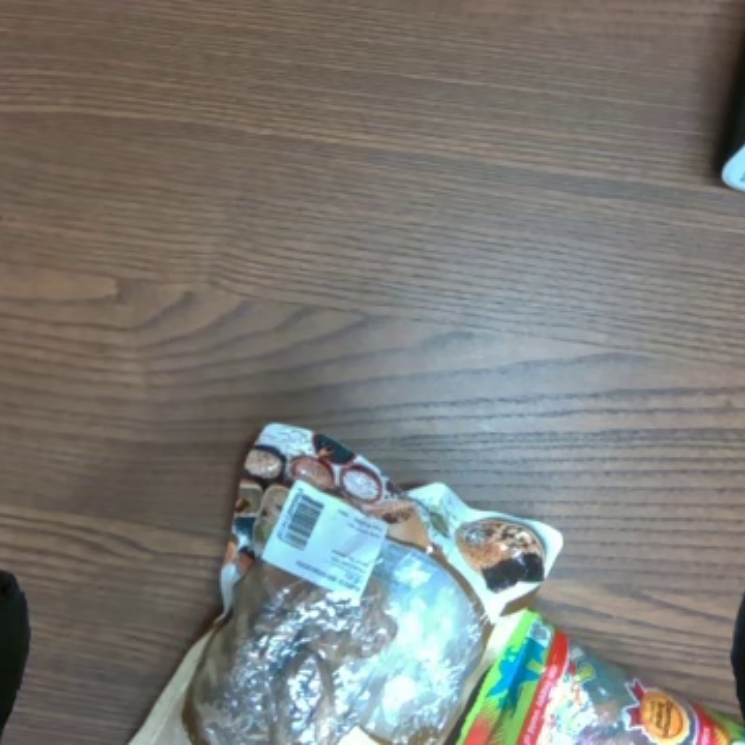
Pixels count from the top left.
the white barcode sticker @ (x=323, y=545) real width: 0.05 meters.
